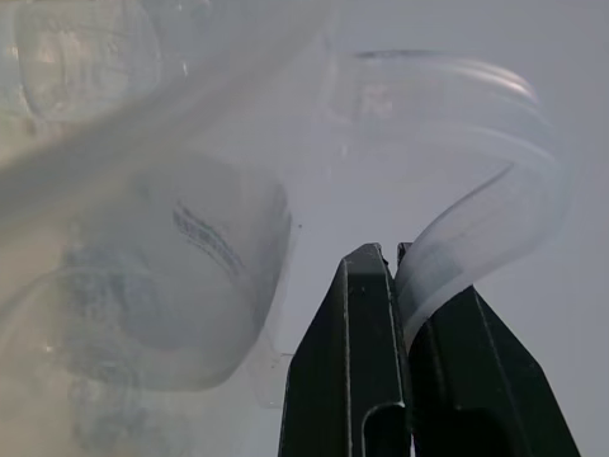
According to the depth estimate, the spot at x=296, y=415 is 62mm from the camera.
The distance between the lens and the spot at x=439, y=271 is 75mm.
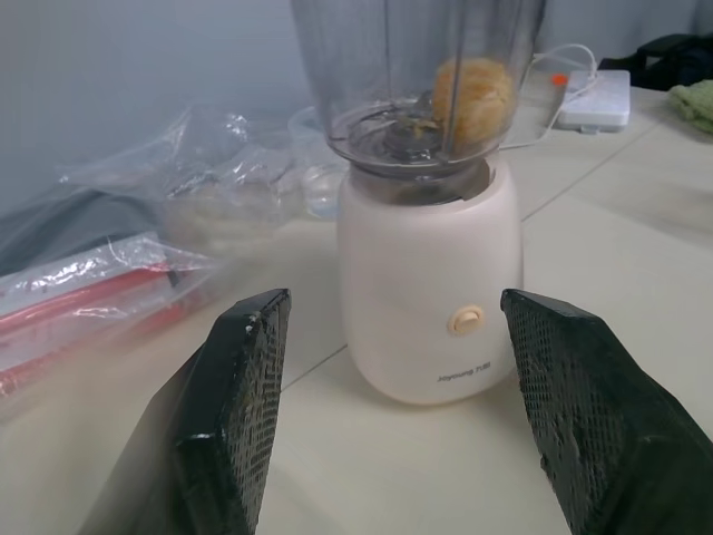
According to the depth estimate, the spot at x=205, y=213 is 497mm from the camera.
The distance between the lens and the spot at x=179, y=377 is 68mm.
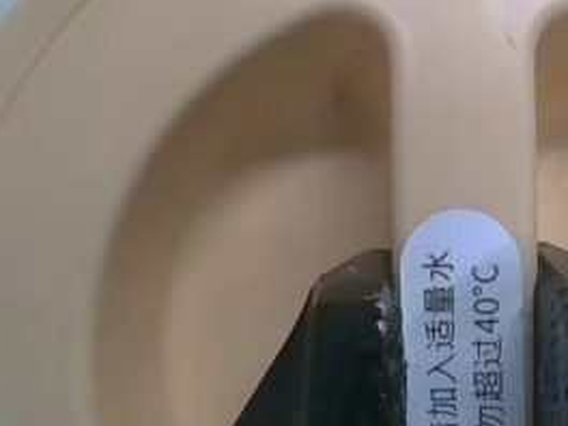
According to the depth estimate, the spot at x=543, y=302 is 86mm from the camera.
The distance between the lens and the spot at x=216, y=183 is 117mm.
